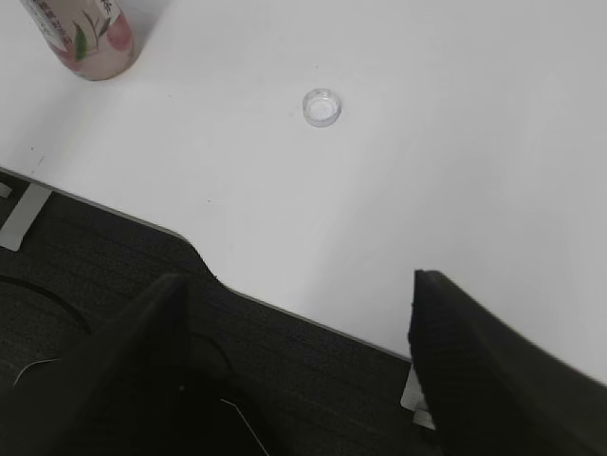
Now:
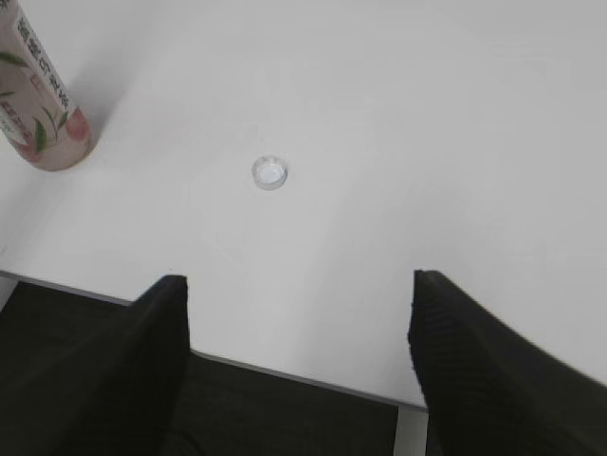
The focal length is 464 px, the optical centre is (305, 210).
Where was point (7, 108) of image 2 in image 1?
[45, 10]
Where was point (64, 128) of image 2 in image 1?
[105, 36]
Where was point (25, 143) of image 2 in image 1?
[64, 49]
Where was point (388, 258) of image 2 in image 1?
[439, 218]
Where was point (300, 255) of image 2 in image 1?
[344, 203]
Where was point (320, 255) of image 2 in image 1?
[365, 205]
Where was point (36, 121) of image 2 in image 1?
[76, 26]
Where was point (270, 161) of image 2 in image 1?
[324, 94]
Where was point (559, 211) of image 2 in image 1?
out of view
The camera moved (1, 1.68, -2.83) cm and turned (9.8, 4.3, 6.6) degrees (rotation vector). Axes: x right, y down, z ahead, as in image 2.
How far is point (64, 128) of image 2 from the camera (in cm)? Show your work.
Same point in image 1: (105, 36)
Lens distortion: small
Without the rotation = (105, 36) rotated by (-9.8, -4.3, -6.6) degrees = (58, 143)
Shift in y = 143 - 128 = 15 px
Pixels from centre = 143 - 210 = -67 px
Depth = (focal length * move down - pixels from centre * move ahead) / shift = (464 * 1.68 - (-67) * (-2.83)) / 15 = (779.52 - 189.61) / 15 = 589.91 / 15 = 39.3 cm
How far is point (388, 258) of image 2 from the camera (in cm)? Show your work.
Same point in image 1: (439, 218)
Lens distortion: small
Without the rotation = (439, 218) rotated by (-9.8, -4.3, -6.6) degrees = (408, 284)
Shift in y = 284 - 258 = 26 px
Pixels from centre = 284 - 210 = 74 px
Depth = (focal length * move down - pixels from centre * move ahead) / shift = (464 * 1.68 - 74 * (-2.83)) / 26 = (779.52 - (-209.42)) / 26 = 988.94 / 26 = 38.0 cm
